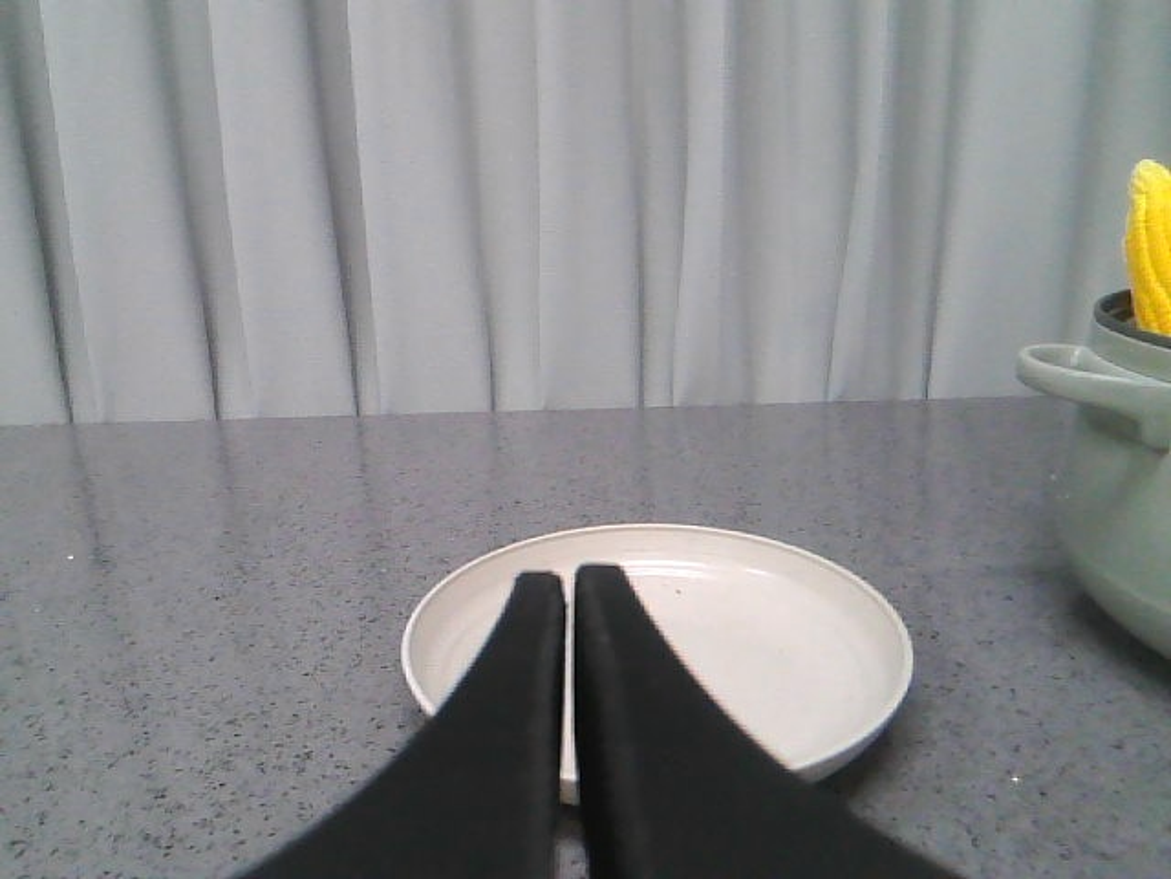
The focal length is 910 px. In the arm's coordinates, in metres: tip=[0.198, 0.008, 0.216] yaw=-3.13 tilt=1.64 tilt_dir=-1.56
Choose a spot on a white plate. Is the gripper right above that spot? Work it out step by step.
White plate: pixel (751, 641)
Spot straight below the gripper: below the picture
Offset right in the picture ≈ 0.077 m
Offset up in the picture ≈ 0.227 m
Picture right, in the arm's axes = (cos(yaw), sin(yaw)) = (cos(-3.13), sin(-3.13)) = (-1.000, -0.012)
Picture up, in the arm's axes = (-sin(yaw), cos(yaw)) = (0.012, -1.000)
Move = offset right * picture right + offset up * picture up = 0.077 * (-1.000, -0.012) + 0.227 * (0.012, -1.000) = (-0.074, -0.228) m
Goal = tip + move = (0.198, 0.008) + (-0.074, -0.228) = (0.124, -0.220) m
Length of the move = sqrt((-0.074)^2 + (-0.228)^2) = 0.240 m
Lined up (within 0.02 m)? 0.240 >= 0.02, so no
